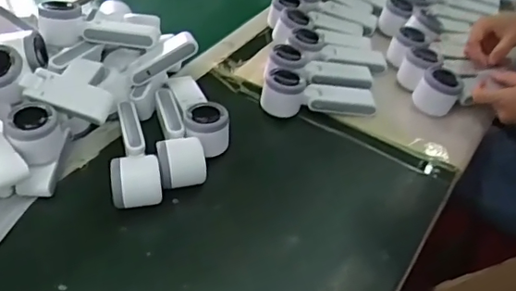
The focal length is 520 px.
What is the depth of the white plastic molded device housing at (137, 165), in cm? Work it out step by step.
Endpoints: (126, 101), (139, 207)
Actual size ≈ 13.2 cm
Apparent size = √((139 − 126)² + (207 − 101)²) = 107 px
Distance from the camera = focal length × actual size ÷ apparent size = 520 × 13.2 ÷ 107 = 64.1 cm
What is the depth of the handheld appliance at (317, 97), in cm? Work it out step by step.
Endpoints: (263, 85), (374, 113)
Actual size ≈ 16.4 cm
Apparent size = √((374 − 263)² + (113 − 85)²) = 114 px
Distance from the camera = focal length × actual size ÷ apparent size = 520 × 16.4 ÷ 114 = 74.8 cm
